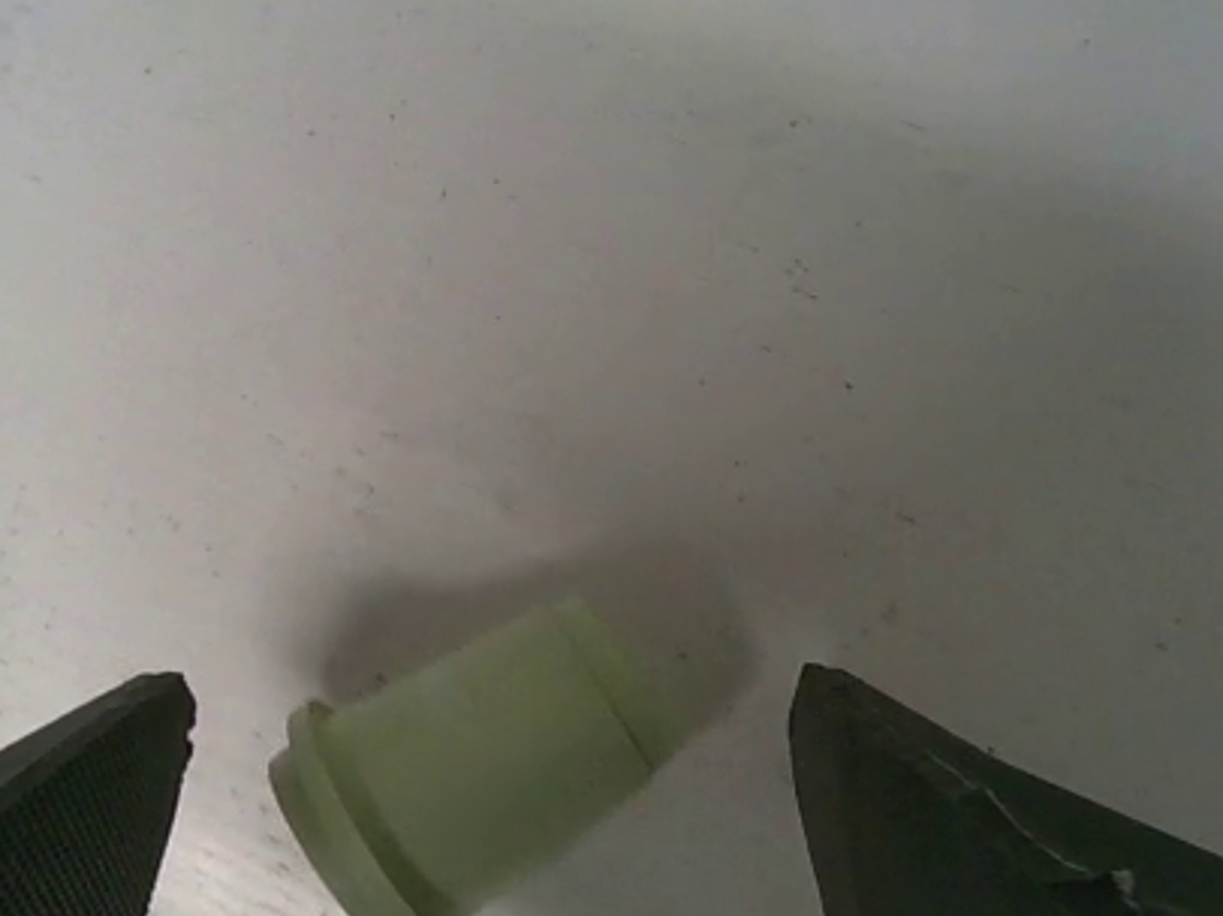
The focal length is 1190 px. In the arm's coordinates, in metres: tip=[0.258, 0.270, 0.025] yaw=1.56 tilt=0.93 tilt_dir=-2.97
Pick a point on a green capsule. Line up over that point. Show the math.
Green capsule: at (468, 772)
Where the gripper would land: (445, 708)
Offset right in the image: about 0.006 m
Offset up in the image: about -0.006 m
Image right, in the arm's axes = (cos(yaw), sin(yaw)) = (cos(1.56), sin(1.56)) = (0.011, 1.000)
Image up, in the arm's axes = (-sin(yaw), cos(yaw)) = (-1.000, 0.011)
Move = offset right * image right + offset up * image up = 0.006 * (0.011, 1.000) + (-0.006) * (-1.000, 0.011) = (0.006, 0.006) m
New position = tip + move = (0.258, 0.270) + (0.006, 0.006) = (0.264, 0.276) m
Distance to move = sqrt(0.006^2 + 0.006^2) = 0.008 m
Lined up already (within 0.02 m)? 0.008 < 0.02, so yes
